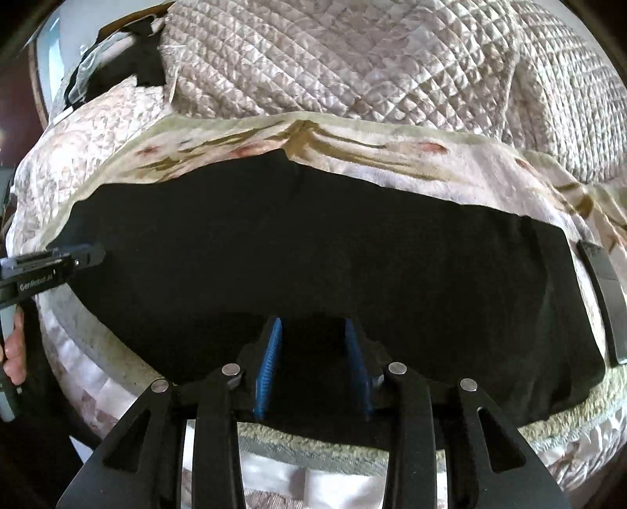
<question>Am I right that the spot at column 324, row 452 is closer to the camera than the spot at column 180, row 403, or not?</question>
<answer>no</answer>
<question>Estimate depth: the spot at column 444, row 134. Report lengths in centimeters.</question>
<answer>33.2 cm</answer>
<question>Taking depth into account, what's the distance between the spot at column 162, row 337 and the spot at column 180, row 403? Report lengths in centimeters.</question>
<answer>8.2 cm</answer>
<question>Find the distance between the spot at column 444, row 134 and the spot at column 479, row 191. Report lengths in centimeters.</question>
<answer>18.2 cm</answer>
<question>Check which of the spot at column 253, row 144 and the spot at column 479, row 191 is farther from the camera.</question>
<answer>the spot at column 253, row 144</answer>
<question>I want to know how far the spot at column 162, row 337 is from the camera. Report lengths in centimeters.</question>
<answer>12.7 cm</answer>
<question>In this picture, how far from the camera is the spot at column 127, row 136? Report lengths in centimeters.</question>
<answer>37.0 cm</answer>
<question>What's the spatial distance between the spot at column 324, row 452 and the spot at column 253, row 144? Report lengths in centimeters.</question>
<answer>33.5 cm</answer>
